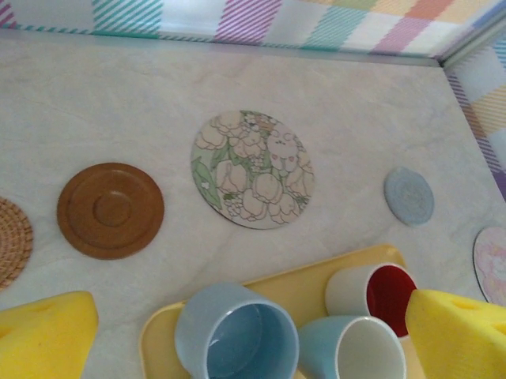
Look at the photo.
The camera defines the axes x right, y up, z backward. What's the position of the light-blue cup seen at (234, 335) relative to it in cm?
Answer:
(-1.5, -15.9, -34.0)
